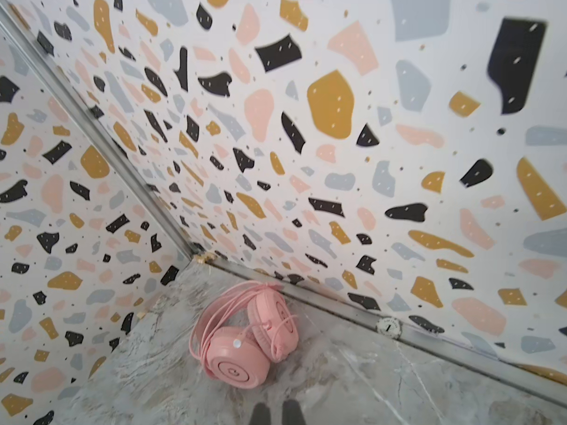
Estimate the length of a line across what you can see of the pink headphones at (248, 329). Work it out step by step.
Physical size ≈ 16.3 cm
Edges: (207, 374), (281, 295)
Size in pixels = √((281 - 207)² + (374 - 295)²) = 108 px
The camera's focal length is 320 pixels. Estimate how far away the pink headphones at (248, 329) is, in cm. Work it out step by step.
Depth = focal length × physical size / size in pixels = 320 × 16.3 / 108 = 48.3 cm
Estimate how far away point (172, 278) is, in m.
0.88
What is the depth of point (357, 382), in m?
0.45
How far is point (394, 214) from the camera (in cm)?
36.0
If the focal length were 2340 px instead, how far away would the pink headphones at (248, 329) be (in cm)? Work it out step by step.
Depth = focal length × physical size / size in pixels = 2340 × 16.3 / 108 = 353.2 cm
